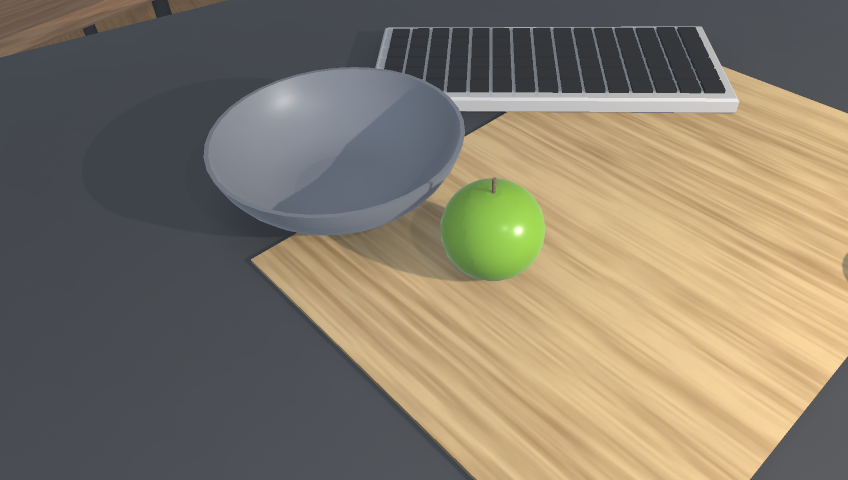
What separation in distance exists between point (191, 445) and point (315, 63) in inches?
15.75

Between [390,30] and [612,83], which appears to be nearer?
[612,83]

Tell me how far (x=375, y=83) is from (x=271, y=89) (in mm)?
80

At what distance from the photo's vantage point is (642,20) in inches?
26.46

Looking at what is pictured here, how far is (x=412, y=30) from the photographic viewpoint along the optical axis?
0.64 meters

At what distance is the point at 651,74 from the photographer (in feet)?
1.83

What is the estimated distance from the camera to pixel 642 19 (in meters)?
0.67

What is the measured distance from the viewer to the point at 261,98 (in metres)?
0.50

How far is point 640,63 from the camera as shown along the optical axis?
0.57 m

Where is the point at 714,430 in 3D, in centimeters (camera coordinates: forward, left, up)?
(33.6, -14.7, -9.7)

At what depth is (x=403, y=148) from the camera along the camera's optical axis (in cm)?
50.7

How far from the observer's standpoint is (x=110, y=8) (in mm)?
1118

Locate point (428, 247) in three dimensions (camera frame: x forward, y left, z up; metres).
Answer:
(0.441, -0.003, -0.005)

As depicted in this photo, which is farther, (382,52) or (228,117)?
(382,52)

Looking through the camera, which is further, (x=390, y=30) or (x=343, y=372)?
(x=390, y=30)

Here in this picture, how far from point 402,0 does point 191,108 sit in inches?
10.82

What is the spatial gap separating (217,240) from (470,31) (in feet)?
1.06

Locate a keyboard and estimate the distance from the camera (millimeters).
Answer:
(565, 68), 570 millimeters
